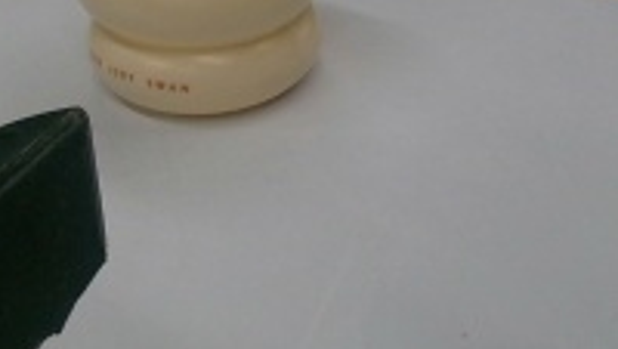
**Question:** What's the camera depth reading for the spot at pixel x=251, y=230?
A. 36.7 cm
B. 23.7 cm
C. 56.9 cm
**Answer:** B.

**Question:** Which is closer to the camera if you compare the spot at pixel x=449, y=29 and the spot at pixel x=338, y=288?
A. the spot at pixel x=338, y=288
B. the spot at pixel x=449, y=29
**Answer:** A.

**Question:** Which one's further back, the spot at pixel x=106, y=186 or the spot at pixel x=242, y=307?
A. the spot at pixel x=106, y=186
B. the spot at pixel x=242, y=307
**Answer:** A.

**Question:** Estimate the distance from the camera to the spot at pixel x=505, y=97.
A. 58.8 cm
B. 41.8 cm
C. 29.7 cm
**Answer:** C.

